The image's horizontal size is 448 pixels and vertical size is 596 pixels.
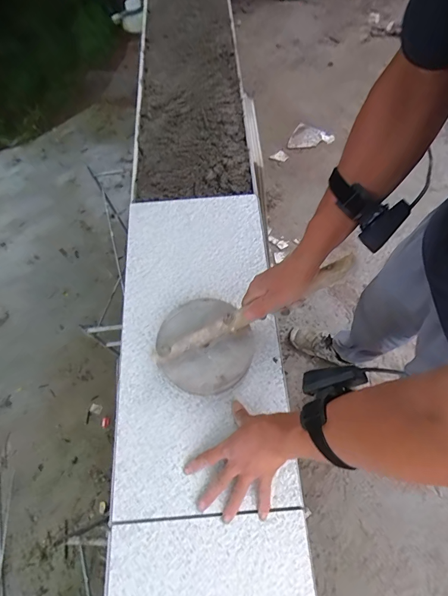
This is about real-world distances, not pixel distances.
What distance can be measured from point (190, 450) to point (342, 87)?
1.860 meters

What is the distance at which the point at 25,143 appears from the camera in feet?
7.299

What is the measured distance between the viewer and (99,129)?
2522mm

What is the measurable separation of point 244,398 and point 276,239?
958 mm

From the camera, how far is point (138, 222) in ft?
2.371

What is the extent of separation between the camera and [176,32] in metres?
0.948

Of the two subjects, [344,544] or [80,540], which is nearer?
[344,544]

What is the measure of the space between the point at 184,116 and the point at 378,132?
591 mm

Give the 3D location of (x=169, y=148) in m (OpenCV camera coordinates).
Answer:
(-0.126, -0.350, 0.808)

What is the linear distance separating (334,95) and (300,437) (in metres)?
1.810

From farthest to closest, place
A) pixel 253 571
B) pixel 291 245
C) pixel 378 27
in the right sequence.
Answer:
pixel 378 27
pixel 291 245
pixel 253 571

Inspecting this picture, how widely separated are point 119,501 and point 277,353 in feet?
1.101

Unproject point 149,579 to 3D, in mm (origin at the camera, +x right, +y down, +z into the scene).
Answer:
(-101, 380, 454)

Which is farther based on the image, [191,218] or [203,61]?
[203,61]

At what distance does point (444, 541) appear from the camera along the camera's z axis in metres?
0.927

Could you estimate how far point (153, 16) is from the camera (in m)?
0.970

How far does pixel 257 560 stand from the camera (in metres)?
0.457

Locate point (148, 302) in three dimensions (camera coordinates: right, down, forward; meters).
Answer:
(-0.143, 0.010, 0.651)

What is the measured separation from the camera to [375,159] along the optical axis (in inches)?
15.86

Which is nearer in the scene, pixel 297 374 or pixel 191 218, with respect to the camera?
pixel 191 218

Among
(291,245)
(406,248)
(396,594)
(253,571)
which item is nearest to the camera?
(253,571)

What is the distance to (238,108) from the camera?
34.06 inches

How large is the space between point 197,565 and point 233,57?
43.81 inches
